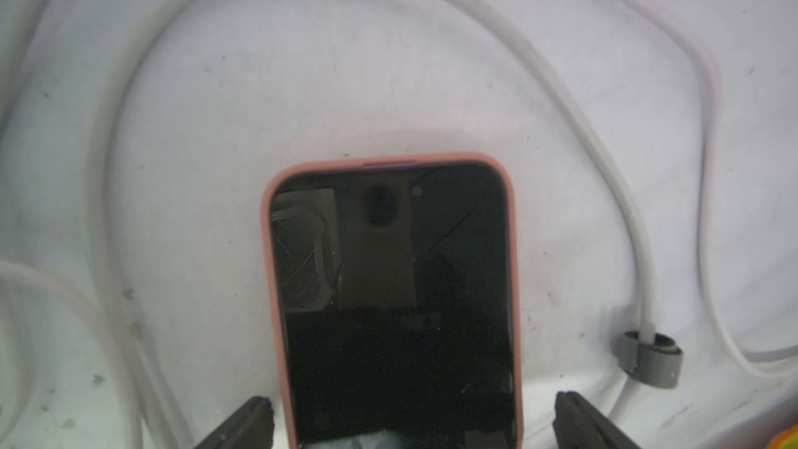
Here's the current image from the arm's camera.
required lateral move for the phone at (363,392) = left
